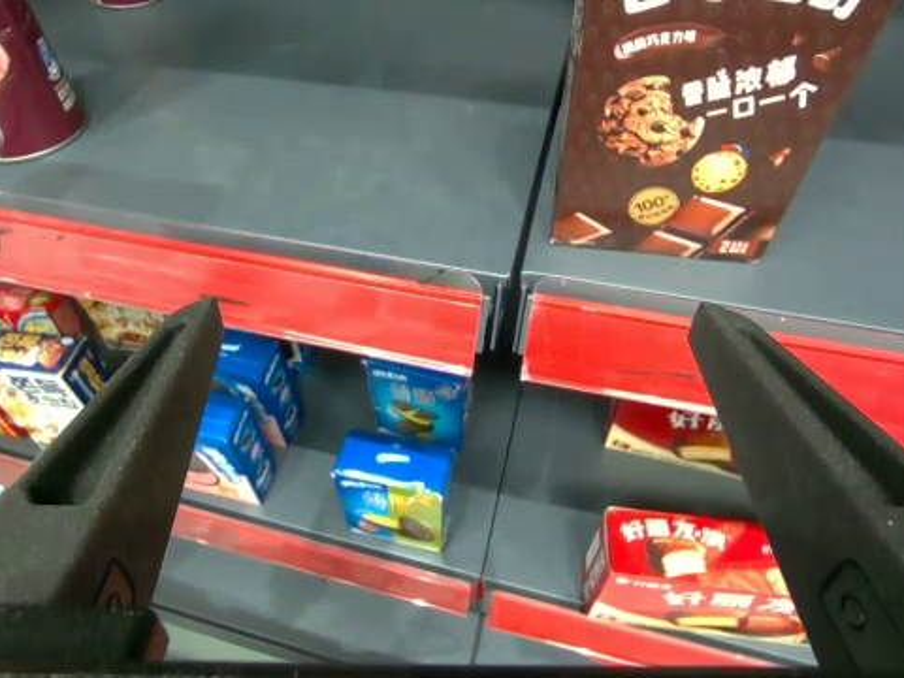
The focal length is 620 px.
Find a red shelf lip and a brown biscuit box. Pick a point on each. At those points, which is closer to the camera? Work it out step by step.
Red shelf lip: at (334, 307), depth ≈ 29.6 cm
Brown biscuit box: at (710, 81), depth ≈ 21.6 cm
Comparison: 21.6 < 29.6
Answer: brown biscuit box
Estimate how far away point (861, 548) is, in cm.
7.5
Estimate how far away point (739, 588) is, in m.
0.488
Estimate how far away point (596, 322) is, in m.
0.273
